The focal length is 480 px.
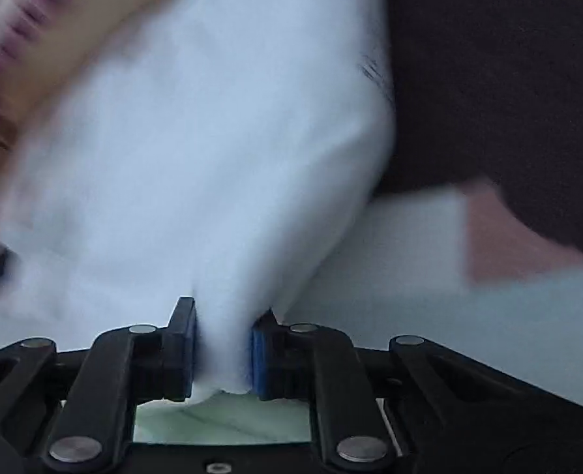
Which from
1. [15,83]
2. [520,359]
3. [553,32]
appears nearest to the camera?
[520,359]

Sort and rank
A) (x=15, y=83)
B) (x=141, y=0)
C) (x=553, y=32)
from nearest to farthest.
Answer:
(x=553, y=32) < (x=141, y=0) < (x=15, y=83)

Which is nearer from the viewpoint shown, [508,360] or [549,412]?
[549,412]

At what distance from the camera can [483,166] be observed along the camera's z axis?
16.5 cm

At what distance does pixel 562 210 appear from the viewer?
0.14 m

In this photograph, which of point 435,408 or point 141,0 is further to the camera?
point 141,0

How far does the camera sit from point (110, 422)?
61mm

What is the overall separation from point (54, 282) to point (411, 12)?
0.41 metres

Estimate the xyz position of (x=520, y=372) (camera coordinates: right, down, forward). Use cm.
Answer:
(7.1, 4.2, 13.3)

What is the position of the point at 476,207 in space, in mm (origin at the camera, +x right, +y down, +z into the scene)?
(65, -9, 162)

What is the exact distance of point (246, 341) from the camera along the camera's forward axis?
11.6cm

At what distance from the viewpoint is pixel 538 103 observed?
154 millimetres

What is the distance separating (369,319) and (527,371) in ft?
0.21

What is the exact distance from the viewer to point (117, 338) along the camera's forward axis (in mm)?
89

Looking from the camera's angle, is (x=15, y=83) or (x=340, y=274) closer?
(x=340, y=274)

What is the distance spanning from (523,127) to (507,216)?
33 millimetres

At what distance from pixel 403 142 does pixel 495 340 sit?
9.0 centimetres

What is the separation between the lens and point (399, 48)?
0.21 m

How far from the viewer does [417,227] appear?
0.18 m

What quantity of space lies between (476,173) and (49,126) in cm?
68.0

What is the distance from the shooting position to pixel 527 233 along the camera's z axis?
0.478ft

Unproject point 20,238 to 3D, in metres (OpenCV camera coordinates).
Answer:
(-0.361, 0.007, 0.580)

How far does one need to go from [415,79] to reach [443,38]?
23 mm
